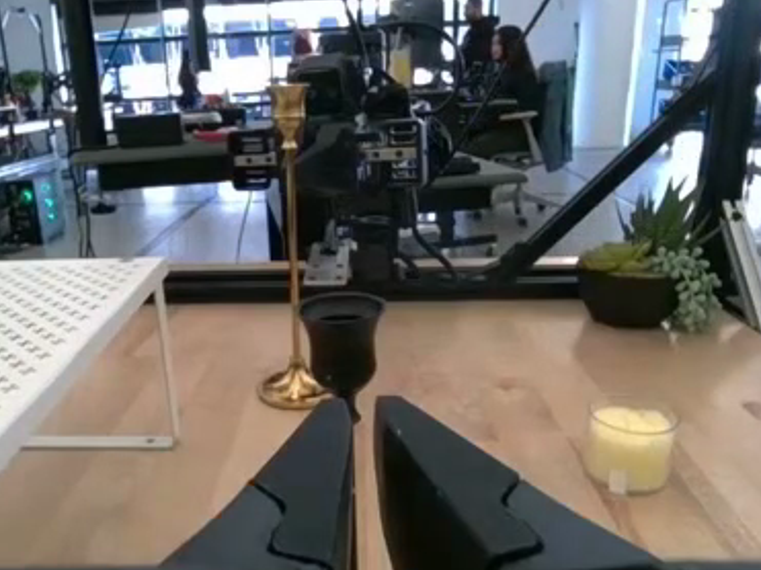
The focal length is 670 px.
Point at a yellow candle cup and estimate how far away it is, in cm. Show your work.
Location: (630, 431)
Endpoints: (625, 493), (633, 406)
Apparent size = sqrt((633 - 625)**2 + (493 - 406)**2) = 87 px
Physical size ~ 5.4 cm
Depth = focal length * physical size / apparent size = 670 * 5.4 / 87 = 41.6 cm
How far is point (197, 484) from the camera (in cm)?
43.1
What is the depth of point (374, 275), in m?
0.77
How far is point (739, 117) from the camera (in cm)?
66.1
